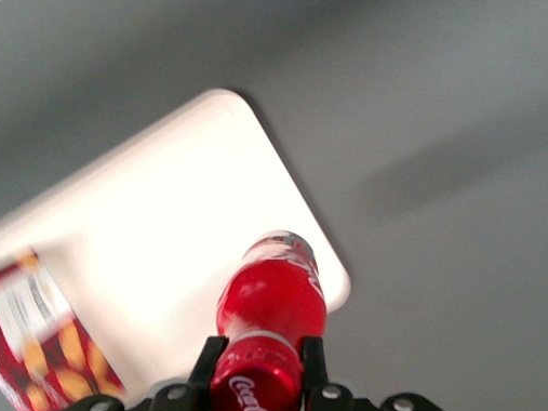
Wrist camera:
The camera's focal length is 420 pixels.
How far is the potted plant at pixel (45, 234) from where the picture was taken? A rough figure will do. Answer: I can't find the potted plant in this picture.
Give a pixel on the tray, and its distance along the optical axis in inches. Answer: (139, 238), 18 inches
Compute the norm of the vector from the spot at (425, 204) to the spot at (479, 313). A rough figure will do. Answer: Estimated: 5 inches.
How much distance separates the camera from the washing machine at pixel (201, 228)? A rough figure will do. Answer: I can't see the washing machine here.
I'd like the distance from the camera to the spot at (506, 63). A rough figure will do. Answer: Around 15 inches.
